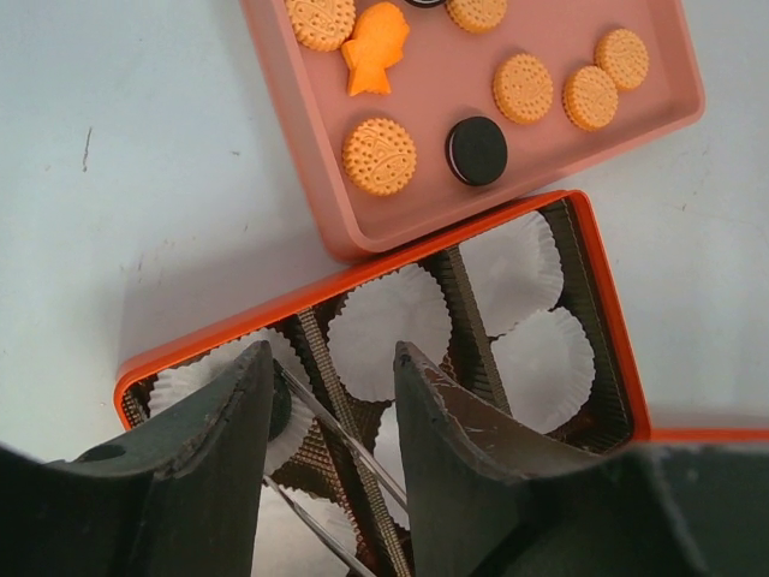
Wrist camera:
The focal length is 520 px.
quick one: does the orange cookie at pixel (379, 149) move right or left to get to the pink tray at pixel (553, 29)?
right
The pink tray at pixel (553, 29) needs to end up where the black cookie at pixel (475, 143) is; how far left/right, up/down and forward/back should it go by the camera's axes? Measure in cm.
left: 7.0, down: 9.8, back: 3.9
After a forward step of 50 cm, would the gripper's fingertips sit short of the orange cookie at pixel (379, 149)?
nope
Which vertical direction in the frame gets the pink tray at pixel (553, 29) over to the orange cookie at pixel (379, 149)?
down
